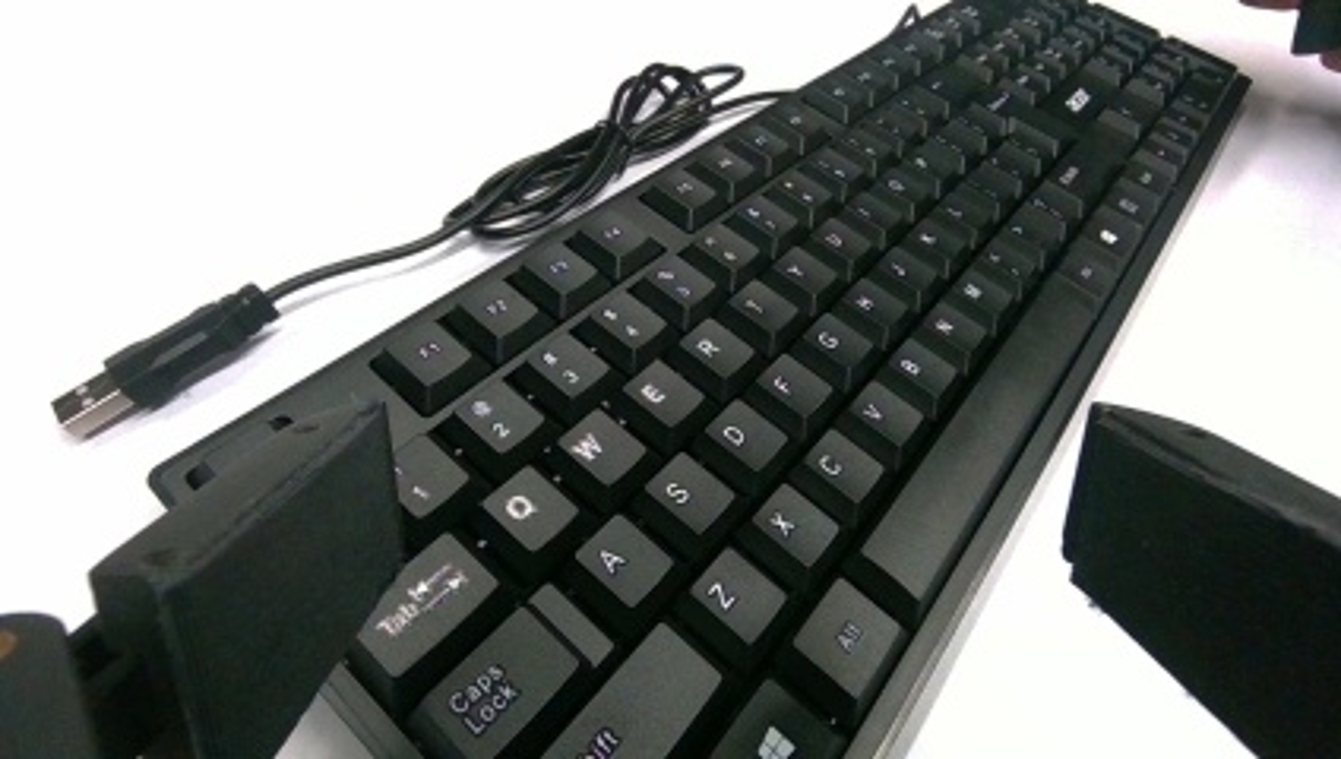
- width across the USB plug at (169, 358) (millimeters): 12
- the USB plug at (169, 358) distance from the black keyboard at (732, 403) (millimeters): 124
